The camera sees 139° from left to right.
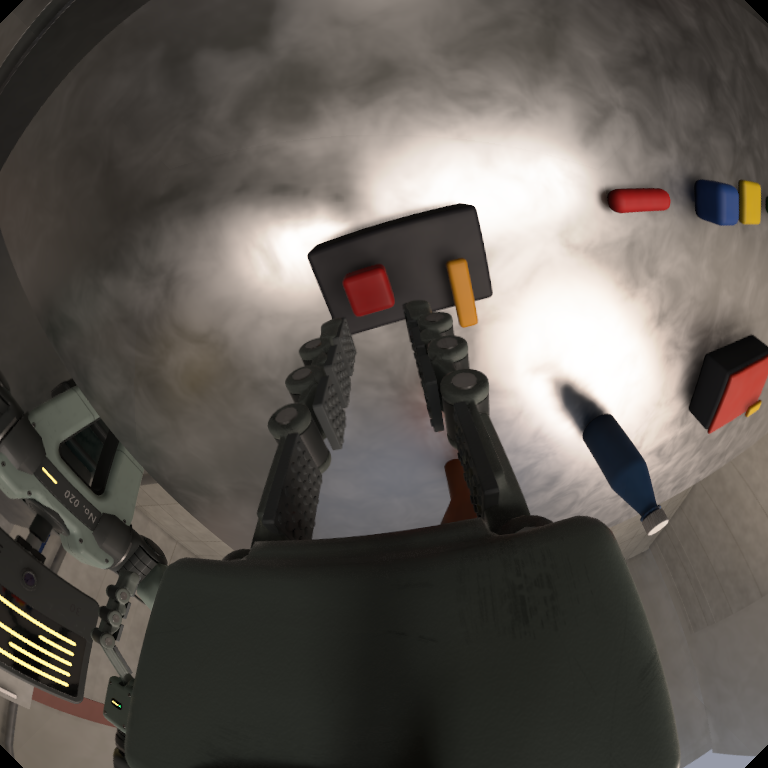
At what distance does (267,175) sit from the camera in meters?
0.191

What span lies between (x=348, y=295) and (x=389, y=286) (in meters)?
0.026

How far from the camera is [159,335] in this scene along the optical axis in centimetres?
26.2

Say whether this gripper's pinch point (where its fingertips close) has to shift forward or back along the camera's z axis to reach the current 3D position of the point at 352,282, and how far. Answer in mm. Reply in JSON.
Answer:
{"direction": "forward", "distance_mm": 39}

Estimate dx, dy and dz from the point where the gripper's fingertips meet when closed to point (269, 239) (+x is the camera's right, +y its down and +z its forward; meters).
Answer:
(-0.088, -0.096, 0.072)

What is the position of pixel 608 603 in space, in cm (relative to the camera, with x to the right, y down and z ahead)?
(2.8, 2.8, 2.6)

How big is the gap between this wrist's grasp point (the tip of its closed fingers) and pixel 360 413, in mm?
182

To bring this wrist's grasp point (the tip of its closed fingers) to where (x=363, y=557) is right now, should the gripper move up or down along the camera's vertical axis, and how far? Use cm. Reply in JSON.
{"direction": "down", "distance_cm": 4.5}

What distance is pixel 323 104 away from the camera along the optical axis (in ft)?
0.532

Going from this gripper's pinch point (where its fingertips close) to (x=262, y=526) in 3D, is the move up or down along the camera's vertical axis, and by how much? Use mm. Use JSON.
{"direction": "down", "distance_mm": 54}

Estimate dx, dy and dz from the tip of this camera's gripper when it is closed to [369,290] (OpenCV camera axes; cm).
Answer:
(-0.7, -4.0, 4.2)

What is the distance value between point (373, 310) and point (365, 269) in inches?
1.06

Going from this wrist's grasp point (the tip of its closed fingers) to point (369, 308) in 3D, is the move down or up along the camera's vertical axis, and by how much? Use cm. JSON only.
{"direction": "up", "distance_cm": 3.0}

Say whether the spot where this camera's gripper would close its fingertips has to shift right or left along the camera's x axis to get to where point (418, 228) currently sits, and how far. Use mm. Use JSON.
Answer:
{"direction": "right", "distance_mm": 25}

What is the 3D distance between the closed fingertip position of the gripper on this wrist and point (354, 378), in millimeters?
152

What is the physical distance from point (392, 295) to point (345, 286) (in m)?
0.030

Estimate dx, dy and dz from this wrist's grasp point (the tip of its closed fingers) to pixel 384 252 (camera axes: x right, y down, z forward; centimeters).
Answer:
(0.3, -6.9, 5.0)

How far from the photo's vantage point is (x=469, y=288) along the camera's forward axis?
201 mm

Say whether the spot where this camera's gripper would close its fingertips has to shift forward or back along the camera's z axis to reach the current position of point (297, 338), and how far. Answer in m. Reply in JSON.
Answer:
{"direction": "forward", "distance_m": 0.123}

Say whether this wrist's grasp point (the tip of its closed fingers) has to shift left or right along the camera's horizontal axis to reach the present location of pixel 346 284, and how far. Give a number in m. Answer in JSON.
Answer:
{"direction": "left", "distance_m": 0.021}
